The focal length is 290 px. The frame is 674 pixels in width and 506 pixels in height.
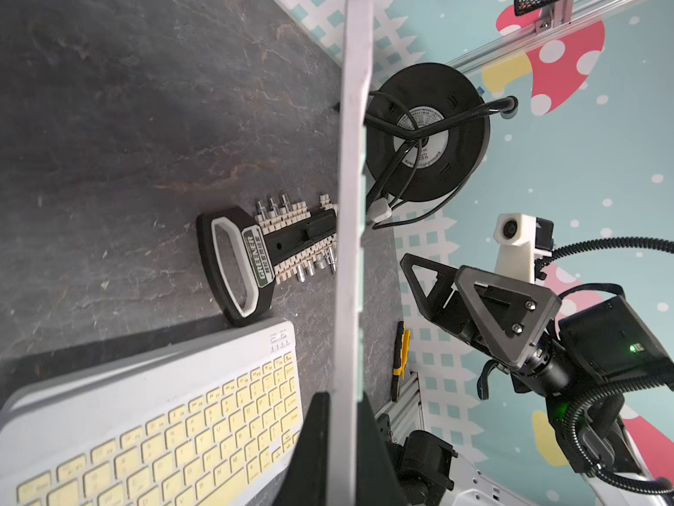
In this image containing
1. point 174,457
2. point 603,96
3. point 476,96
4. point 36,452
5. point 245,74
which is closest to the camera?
point 36,452

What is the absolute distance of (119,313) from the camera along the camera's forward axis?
251 millimetres

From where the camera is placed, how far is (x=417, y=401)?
0.78m

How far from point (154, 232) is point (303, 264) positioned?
0.21 m

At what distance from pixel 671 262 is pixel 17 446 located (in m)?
0.90

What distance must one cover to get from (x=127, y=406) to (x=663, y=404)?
0.85 m

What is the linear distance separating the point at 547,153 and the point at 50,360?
0.86 metres

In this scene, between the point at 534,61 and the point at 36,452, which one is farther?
the point at 534,61

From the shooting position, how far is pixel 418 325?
80.5 cm

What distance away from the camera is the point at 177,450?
24.1 centimetres

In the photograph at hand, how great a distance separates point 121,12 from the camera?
0.906ft

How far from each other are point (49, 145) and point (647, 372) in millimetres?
528

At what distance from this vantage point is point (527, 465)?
667 millimetres

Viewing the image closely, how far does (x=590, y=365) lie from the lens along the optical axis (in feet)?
0.93

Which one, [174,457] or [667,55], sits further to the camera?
[667,55]

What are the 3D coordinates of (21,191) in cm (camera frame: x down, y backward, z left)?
(-4.2, -20.8, 22.8)

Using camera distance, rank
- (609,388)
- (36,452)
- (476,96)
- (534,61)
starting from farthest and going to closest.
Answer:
(534,61), (476,96), (609,388), (36,452)

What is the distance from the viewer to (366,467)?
65mm

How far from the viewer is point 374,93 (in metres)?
0.55

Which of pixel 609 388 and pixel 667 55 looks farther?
pixel 667 55

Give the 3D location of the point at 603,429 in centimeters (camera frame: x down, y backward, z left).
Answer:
(16.5, -29.2, -26.7)

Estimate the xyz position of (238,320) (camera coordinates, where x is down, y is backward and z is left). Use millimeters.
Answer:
(72, -334, 113)

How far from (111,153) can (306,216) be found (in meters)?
0.26
